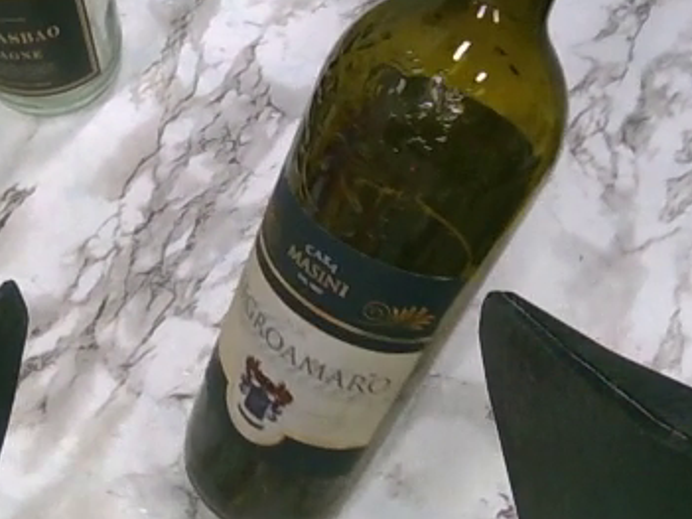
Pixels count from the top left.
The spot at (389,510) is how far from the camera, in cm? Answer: 36.3
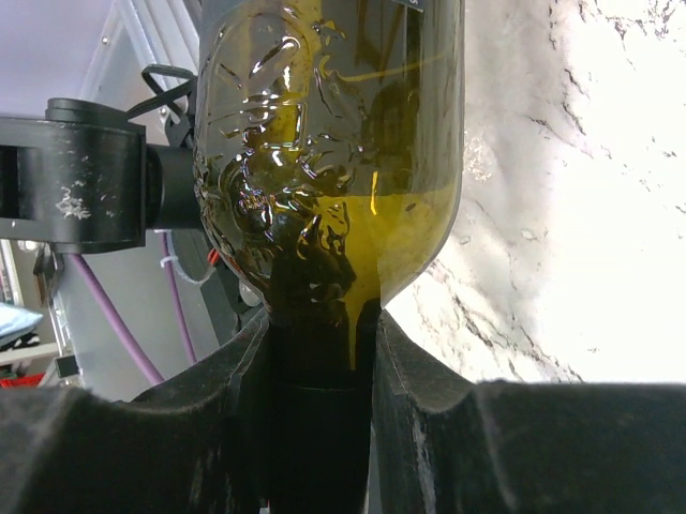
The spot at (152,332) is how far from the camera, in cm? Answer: 45.2
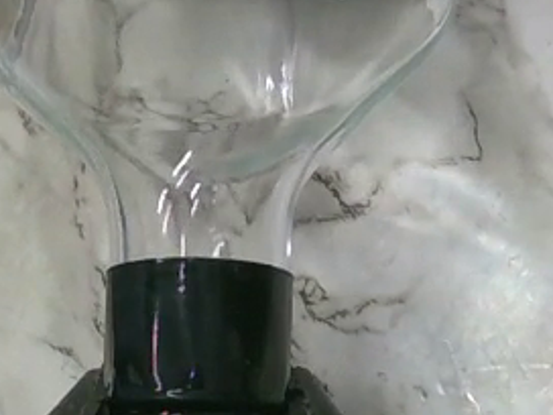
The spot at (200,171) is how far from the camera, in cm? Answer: 13.6
